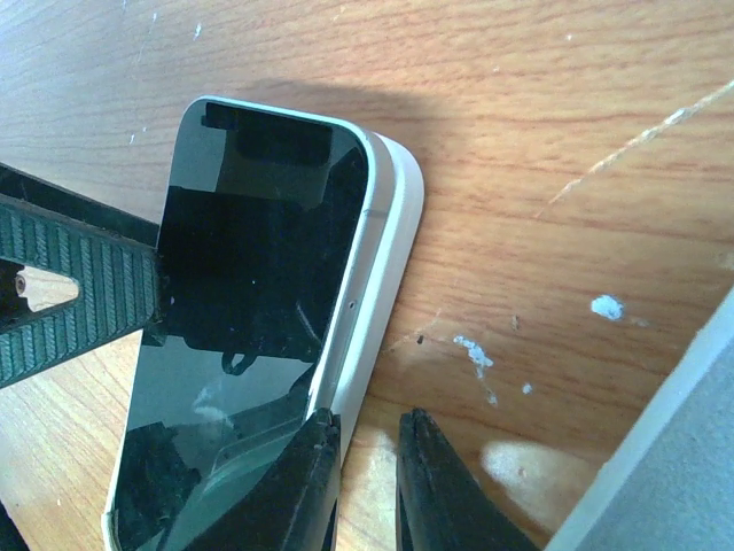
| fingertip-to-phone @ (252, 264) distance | 4.5 cm |
